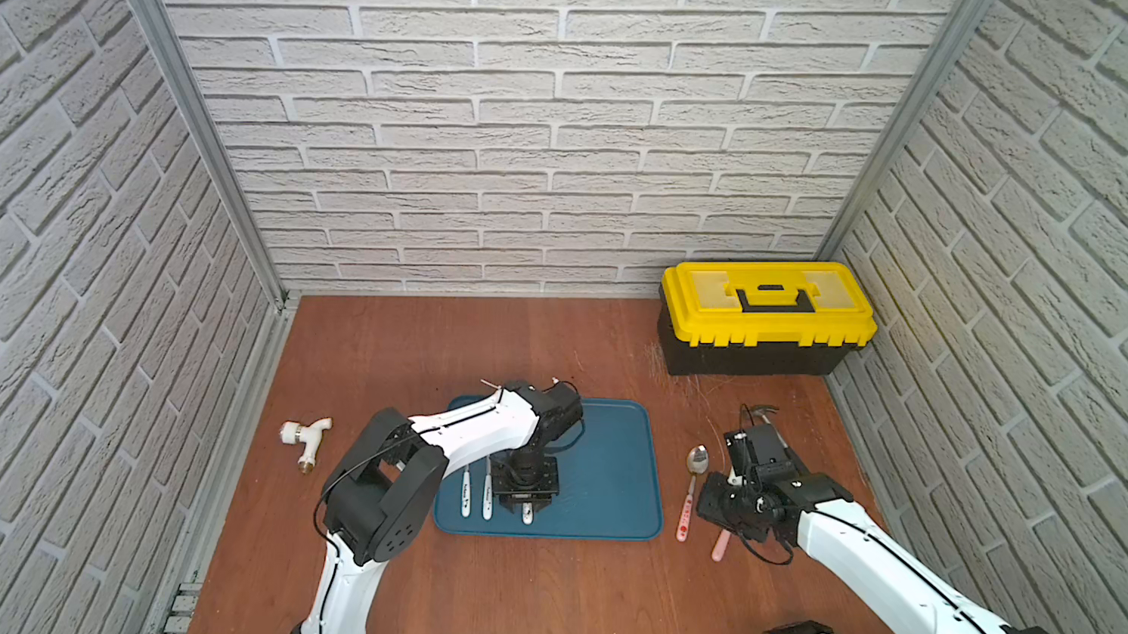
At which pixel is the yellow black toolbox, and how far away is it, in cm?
(719, 317), 97.2 cm
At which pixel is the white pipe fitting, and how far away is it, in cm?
(291, 431), 97.3 cm
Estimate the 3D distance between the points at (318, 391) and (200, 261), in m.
0.31
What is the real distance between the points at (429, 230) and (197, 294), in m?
0.45
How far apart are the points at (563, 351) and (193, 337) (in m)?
0.69
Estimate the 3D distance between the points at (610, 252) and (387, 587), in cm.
78.1
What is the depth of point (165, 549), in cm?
89.1
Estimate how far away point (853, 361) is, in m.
1.08
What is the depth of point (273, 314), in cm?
125.8
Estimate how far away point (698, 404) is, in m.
1.06
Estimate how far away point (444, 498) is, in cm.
92.1
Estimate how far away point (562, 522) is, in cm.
90.5
